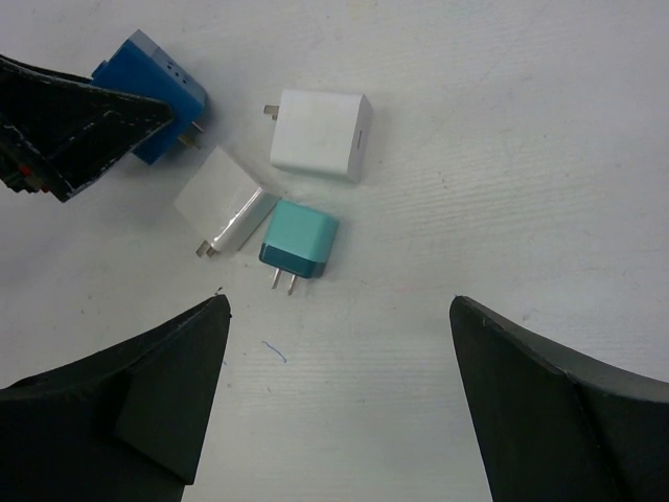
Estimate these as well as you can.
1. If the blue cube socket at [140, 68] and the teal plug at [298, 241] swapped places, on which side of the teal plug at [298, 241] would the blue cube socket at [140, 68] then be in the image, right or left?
right
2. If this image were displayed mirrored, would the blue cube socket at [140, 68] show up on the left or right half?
right
